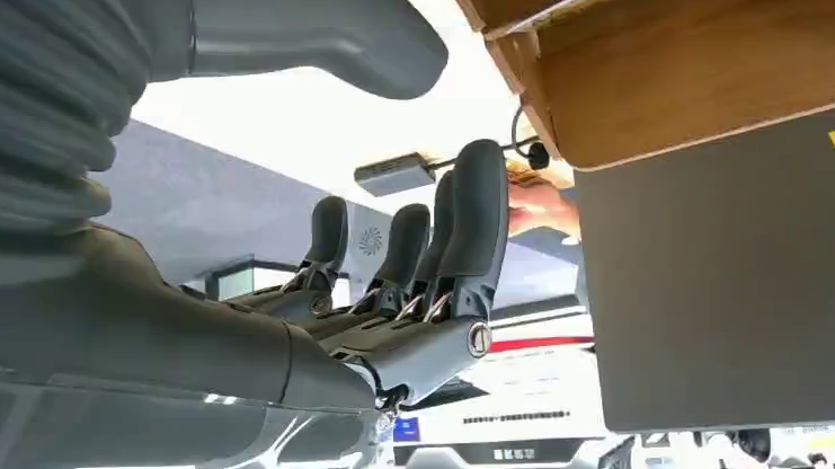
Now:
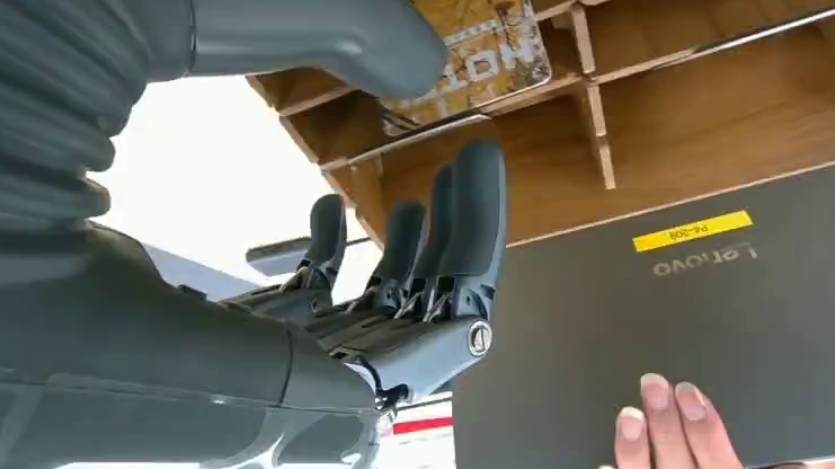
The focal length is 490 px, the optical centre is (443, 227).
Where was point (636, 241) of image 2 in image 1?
[833, 136]
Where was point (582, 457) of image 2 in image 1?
[768, 391]
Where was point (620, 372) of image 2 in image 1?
[817, 296]
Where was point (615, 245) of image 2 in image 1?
[805, 142]
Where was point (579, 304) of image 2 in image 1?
[756, 216]
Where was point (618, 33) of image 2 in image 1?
out of view
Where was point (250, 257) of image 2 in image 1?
[358, 174]
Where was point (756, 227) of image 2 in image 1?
out of view
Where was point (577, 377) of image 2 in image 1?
[757, 300]
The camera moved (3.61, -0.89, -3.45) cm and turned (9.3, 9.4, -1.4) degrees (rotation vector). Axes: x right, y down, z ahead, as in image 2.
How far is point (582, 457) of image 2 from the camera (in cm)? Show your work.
Match in image 1: (768, 391)
Lens distortion: small
Corrected for the turn = (768, 391) rotated by (-9.3, -9.4, 1.4) degrees = (675, 473)
Disparity in x = 675 - 582 = 93 px
Pixels from centre = 675 - 443 = 232 px
Depth = (focal length * move right - pixels from centre * move ahead) / disparity = (490 * 3.61 - 232 * (-3.45)) / 93 = (1768.9 - (-800.4)) / 93 = 2569.3 / 93 = 27.6 cm
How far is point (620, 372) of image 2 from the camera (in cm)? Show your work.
Match in image 1: (817, 296)
Lens distortion: small
Corrected for the turn = (817, 296) rotated by (-9.3, -9.4, 1.4) degrees = (711, 376)
Disparity in x = 711 - 620 = 91 px
Pixels from centre = 711 - 443 = 268 px
Depth = (focal length * move right - pixels from centre * move ahead) / disparity = (490 * 3.61 - 268 * (-3.45)) / 91 = (1768.9 - (-924.6)) / 91 = 2693.5 / 91 = 29.6 cm
